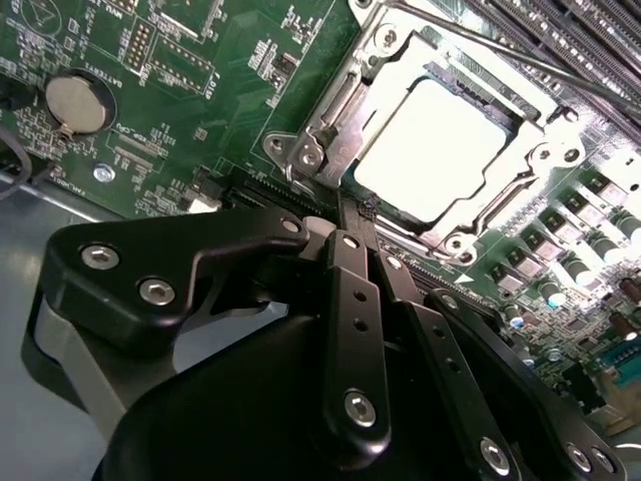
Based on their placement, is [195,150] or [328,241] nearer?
[328,241]

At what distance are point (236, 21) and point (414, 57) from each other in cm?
5.7

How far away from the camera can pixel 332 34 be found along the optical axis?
0.126m

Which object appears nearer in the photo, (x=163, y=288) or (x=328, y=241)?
(x=163, y=288)

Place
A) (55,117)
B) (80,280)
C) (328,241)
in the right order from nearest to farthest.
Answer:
(80,280), (328,241), (55,117)

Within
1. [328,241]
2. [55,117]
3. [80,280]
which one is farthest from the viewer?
[55,117]

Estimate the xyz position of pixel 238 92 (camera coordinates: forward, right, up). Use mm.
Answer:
(138, -28, 51)

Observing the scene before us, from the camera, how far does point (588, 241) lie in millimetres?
167

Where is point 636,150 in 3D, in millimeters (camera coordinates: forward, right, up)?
(144, 117, 32)

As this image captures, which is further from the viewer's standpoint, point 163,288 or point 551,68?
point 551,68

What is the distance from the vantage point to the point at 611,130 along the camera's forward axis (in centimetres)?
14.1

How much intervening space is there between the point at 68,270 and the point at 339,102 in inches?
3.79

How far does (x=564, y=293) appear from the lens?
7.16 inches

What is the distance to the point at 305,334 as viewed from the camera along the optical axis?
84mm

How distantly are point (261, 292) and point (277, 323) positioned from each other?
2.4 centimetres

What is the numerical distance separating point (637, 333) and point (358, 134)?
160 mm

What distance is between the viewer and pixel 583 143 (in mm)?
143

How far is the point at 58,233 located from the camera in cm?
7.2

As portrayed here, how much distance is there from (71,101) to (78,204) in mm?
44

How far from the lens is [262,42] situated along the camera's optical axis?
0.422ft

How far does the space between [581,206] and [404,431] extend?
0.413 ft

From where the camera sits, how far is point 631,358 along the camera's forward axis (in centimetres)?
19.3

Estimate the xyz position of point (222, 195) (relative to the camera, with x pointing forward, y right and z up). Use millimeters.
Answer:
(142, -34, 15)
